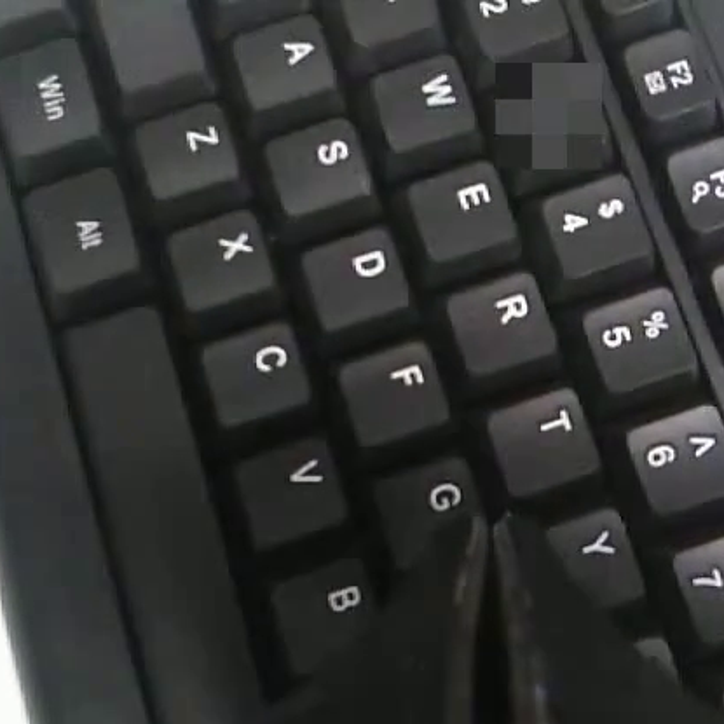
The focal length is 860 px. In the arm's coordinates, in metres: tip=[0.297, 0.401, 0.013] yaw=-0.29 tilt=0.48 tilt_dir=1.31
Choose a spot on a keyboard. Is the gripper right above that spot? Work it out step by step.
Keyboard: at (318, 280)
Spot straight below the gripper: (489, 618)
Gap right in the picture ≈ -0.027 m
Gap up in the picture ≈ 0.051 m
Picture right, in the arm's axes = (cos(yaw), sin(yaw)) = (cos(-0.29), sin(-0.29)) = (0.958, -0.286)
Picture up, in the arm's axes = (-sin(yaw), cos(yaw)) = (0.286, 0.958)
Move = gap right × picture right + gap up × picture up = -0.027 × (0.958, -0.286) + 0.051 × (0.286, 0.958) = (-0.011, 0.057) m
Goal = tip + move = (0.297, 0.401) + (-0.011, 0.057) = (0.286, 0.458) m
Distance to move = √((-0.011)² + 0.057²) = 0.058 m
Lined up (within 0.02 m)? 0.058 ≥ 0.02, so no
